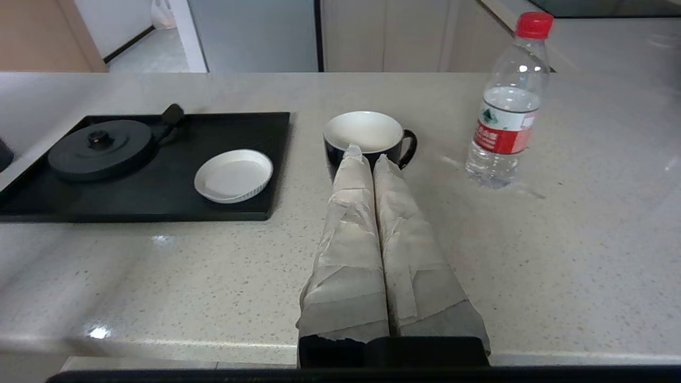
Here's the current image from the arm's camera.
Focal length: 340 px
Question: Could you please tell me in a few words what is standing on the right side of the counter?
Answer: A clear plastic bottle

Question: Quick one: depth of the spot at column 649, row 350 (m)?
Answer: Close to 0.299 m.

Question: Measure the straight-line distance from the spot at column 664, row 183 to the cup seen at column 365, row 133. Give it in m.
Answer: Looks like 0.402 m.

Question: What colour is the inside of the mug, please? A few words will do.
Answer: White or off-white

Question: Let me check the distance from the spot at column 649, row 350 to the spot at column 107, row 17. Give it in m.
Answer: ~3.513 m

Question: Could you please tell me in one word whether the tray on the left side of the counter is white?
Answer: Black

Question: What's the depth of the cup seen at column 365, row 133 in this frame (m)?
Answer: The depth is 0.447 m.

